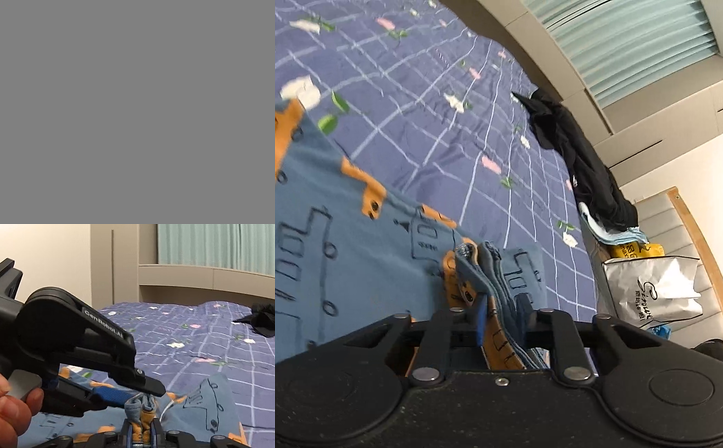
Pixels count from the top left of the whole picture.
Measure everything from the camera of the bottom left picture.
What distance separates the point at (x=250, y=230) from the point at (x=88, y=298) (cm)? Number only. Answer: 189.6
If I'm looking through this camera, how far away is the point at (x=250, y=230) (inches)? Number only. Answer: 70.0
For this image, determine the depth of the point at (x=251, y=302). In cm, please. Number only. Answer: 164.7
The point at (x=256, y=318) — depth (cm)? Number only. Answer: 73.3
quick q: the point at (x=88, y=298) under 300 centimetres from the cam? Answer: yes
